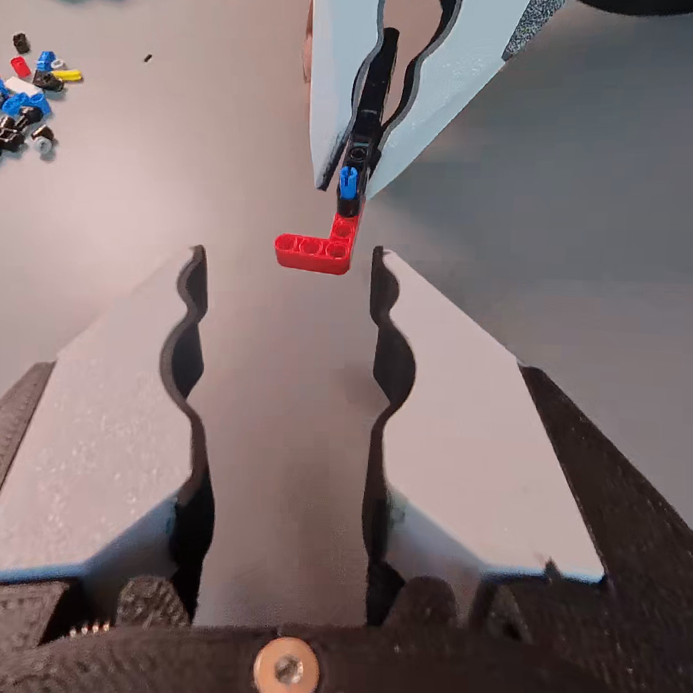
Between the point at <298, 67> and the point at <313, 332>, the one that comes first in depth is the point at <313, 332>.
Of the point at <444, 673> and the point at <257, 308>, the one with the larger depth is the point at <257, 308>.
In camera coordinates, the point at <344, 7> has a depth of 157 millimetres.
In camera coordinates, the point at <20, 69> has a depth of 262 millimetres.
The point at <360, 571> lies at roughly 155 millimetres from the camera.
